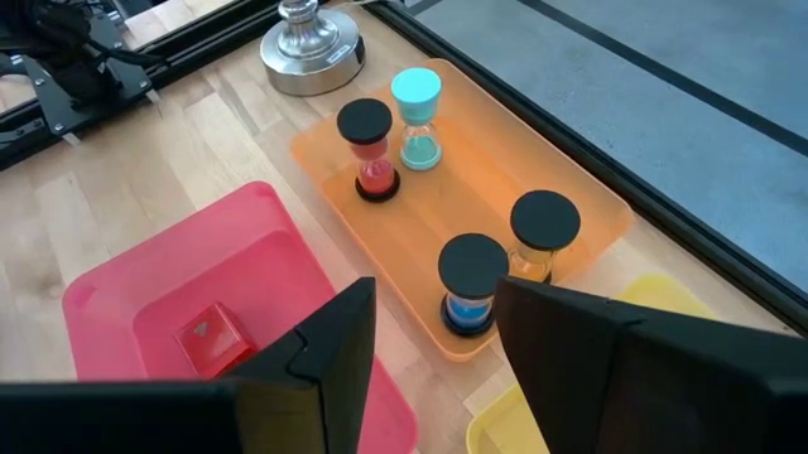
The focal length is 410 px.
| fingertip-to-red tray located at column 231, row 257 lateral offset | Left 18.1 centimeters |
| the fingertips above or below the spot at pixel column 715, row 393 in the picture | Above |
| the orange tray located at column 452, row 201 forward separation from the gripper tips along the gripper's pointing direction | 30.2 centimeters |
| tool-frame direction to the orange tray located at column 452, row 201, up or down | Down |
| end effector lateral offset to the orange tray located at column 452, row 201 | Right 3.8 centimeters |
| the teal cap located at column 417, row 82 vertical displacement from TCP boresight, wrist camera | Up 4.9 centimeters |
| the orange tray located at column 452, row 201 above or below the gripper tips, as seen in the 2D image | Above |
